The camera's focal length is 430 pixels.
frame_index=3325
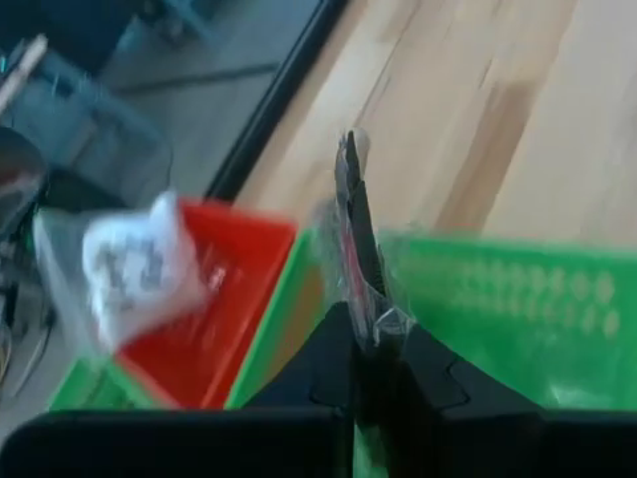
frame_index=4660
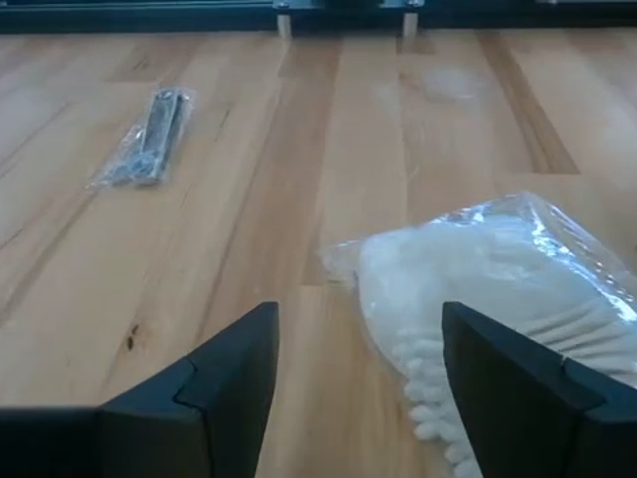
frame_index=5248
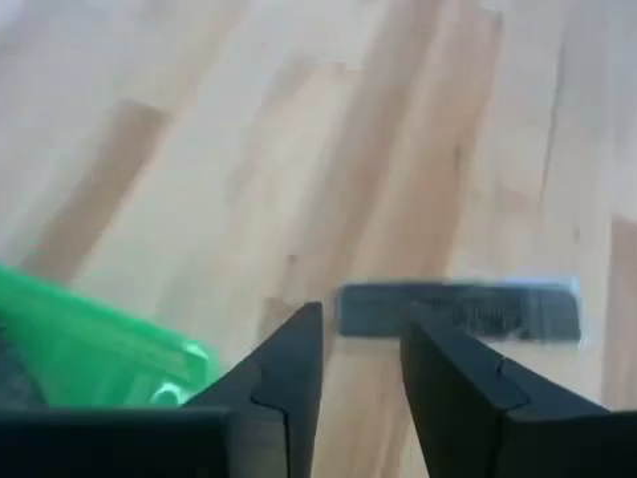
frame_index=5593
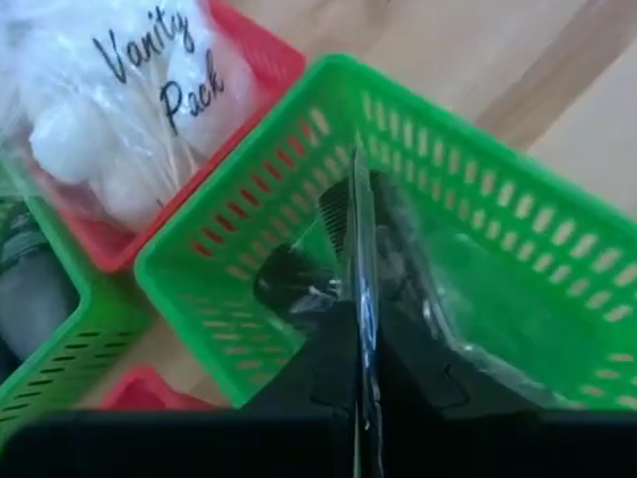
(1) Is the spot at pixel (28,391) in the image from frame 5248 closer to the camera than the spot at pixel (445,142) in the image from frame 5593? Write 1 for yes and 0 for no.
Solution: 0
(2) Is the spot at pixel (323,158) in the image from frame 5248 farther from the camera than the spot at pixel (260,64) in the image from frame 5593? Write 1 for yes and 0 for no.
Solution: 1
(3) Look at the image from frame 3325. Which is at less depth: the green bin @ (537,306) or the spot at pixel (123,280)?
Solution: green bin @ (537,306)
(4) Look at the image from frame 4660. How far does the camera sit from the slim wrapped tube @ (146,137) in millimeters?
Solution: 250
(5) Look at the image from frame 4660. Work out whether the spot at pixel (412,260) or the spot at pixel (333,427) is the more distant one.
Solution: spot at pixel (412,260)
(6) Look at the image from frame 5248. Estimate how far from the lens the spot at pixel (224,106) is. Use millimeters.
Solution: 271
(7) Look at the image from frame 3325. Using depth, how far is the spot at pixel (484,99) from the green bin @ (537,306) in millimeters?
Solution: 148
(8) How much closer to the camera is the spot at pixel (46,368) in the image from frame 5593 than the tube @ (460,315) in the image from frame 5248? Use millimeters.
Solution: 51
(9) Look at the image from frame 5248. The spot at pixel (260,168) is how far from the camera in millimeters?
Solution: 254
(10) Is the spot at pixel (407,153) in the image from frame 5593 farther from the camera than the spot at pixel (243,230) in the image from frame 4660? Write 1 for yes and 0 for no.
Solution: 0
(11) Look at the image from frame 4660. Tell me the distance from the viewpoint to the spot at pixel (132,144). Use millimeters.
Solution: 254
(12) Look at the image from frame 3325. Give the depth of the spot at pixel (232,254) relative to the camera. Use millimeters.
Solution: 334
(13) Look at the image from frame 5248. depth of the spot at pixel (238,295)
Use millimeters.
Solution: 222
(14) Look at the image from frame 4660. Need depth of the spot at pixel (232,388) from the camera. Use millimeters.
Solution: 66
